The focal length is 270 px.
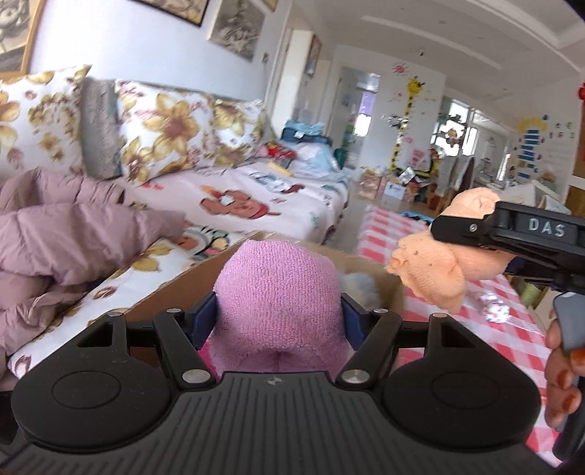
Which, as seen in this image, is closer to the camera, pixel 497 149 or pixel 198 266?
pixel 198 266

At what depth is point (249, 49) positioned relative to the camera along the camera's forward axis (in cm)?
158.8

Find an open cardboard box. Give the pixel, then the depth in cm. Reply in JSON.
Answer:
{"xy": [387, 288], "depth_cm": 31.4}

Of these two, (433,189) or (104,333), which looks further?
(433,189)

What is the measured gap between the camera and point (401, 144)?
3.758 metres

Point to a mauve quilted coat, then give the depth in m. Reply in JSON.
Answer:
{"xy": [73, 238], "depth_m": 0.308}

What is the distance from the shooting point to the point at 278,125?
9.640 feet

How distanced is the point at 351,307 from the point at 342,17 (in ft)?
11.895

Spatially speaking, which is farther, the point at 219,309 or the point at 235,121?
the point at 235,121

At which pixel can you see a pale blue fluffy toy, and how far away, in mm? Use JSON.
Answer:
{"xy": [360, 288], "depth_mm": 309}

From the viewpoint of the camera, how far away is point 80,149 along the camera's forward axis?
1.993 ft

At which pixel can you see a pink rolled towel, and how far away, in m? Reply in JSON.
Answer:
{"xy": [277, 292], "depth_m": 0.118}

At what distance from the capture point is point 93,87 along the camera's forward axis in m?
0.655

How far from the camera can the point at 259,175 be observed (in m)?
1.351

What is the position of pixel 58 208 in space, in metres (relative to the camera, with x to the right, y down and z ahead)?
(-0.318, -0.034, 0.300)

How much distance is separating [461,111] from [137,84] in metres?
5.199

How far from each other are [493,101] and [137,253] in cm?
518.4

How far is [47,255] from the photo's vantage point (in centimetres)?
26.3

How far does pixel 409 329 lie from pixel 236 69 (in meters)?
1.879

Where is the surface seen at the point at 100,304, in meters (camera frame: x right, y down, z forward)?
(-0.221, 0.092, 0.280)

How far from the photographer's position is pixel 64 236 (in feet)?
0.961
